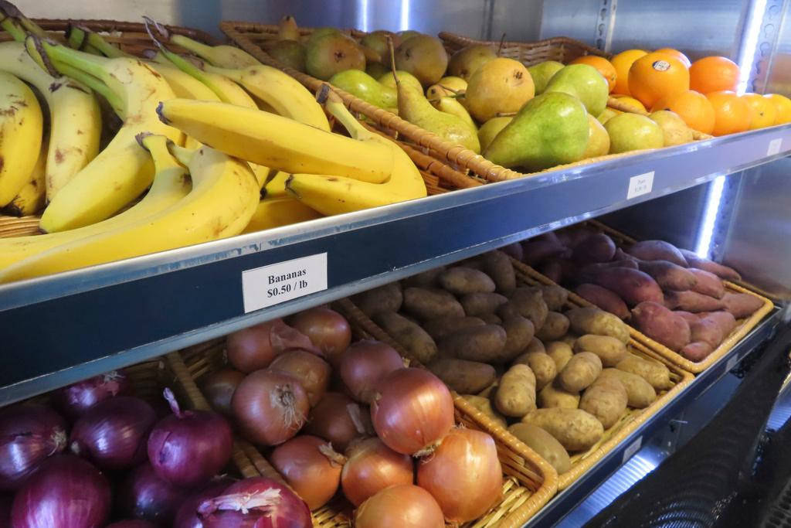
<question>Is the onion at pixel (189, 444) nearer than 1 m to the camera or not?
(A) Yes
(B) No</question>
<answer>A</answer>
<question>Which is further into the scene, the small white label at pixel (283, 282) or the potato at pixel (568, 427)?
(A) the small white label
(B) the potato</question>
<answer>B</answer>
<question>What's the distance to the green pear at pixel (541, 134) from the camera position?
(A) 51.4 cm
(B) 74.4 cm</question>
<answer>B</answer>
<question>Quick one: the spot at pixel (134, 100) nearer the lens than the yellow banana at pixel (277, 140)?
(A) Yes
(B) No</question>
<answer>B</answer>
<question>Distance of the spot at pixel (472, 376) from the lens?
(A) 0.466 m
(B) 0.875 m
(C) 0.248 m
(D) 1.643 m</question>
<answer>B</answer>
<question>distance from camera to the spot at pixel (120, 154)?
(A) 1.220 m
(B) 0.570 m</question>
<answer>B</answer>
